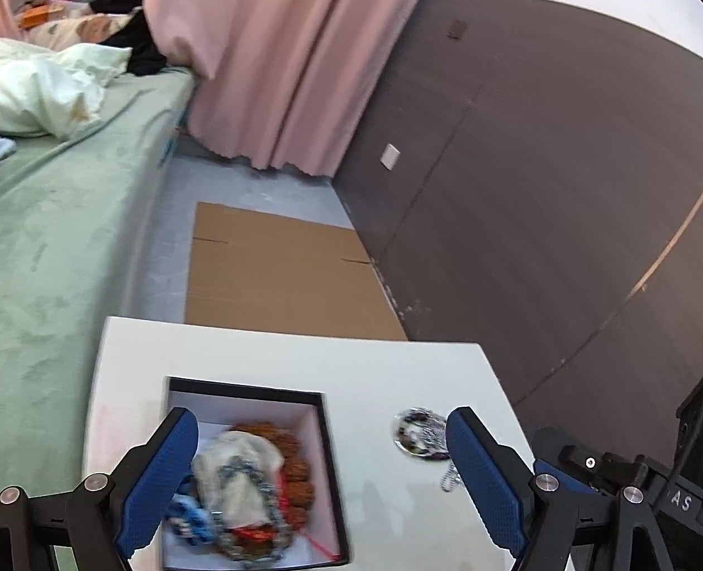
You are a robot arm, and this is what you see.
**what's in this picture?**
a gripper is held over a white table with an open box of beads and some jewelry on it, next to a bed with a green sheet.

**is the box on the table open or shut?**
open

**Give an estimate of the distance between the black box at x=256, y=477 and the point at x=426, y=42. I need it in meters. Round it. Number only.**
1.54

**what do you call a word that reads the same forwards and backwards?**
a palindrome

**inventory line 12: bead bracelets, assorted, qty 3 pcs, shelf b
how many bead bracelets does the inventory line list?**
3 pcs

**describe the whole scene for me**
it's a bedroom with a green-sheeted bed on the left, pink curtains at the back and a dark wall on the right. a flat piece of cardboard lies on the floor behind a white table. on the table there's an open box of beaded items and a small pile of jewelry, with the gripper's blue-padded fingers in front.

